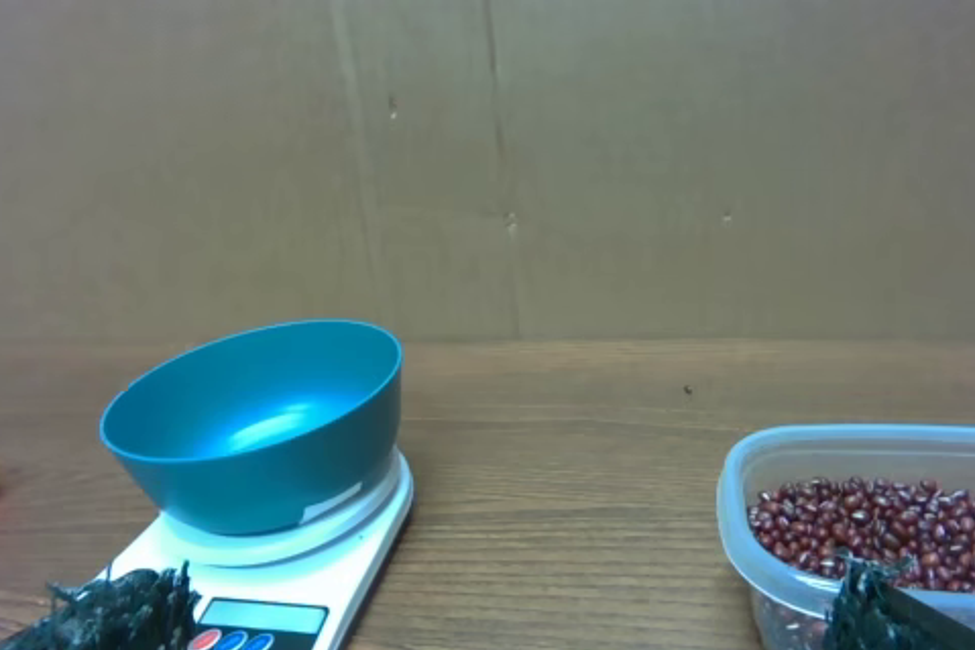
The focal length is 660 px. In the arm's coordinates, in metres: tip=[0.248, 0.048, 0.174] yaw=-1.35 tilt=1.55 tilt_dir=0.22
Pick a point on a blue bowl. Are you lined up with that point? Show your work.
Blue bowl: pixel (257, 426)
Spot straight below the gripper: below the image
Error right in the image ≈ -0.189 m
Error up in the image ≈ 0.308 m
Image right, in the arm's axes = (cos(yaw), sin(yaw)) = (cos(-1.35), sin(-1.35)) = (0.219, -0.976)
Image up, in the arm's axes = (-sin(yaw), cos(yaw)) = (0.976, 0.219)
Move = error right * image right + error up * image up = -0.189 * (0.219, -0.976) + 0.308 * (0.976, 0.219) = (0.259, 0.252) m
Goal = tip + move = (0.248, 0.048) + (0.259, 0.252) = (0.507, 0.300) m
Length of the move = sqrt(0.259^2 + 0.252^2) = 0.361 m
Lined up (within 0.02 m)? 0.361 >= 0.02, so no
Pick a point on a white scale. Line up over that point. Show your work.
White scale: pixel (257, 620)
Spot straight below the gripper: below the image
Error right in the image ≈ -0.144 m
Error up in the image ≈ 0.163 m
Image right, in the arm's axes = (cos(yaw), sin(yaw)) = (cos(-1.35), sin(-1.35)) = (0.219, -0.976)
Image up, in the arm's axes = (-sin(yaw), cos(yaw)) = (0.976, 0.219)
Move = error right * image right + error up * image up = -0.144 * (0.219, -0.976) + 0.163 * (0.976, 0.219) = (0.128, 0.176) m
Goal = tip + move = (0.248, 0.048) + (0.128, 0.176) = (0.376, 0.224) m
Length of the move = sqrt(0.128^2 + 0.176^2) = 0.218 m
Lined up before moving (within 0.02 m)? 0.218 >= 0.02, so no
